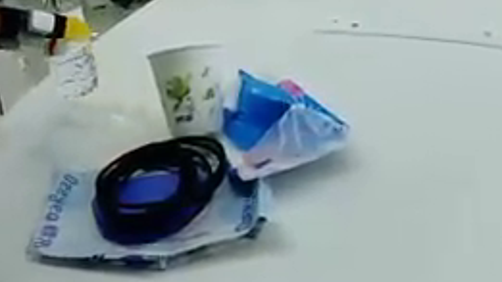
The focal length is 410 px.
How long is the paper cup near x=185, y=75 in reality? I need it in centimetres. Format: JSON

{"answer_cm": 7.7}

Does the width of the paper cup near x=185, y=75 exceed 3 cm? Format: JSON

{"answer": true}

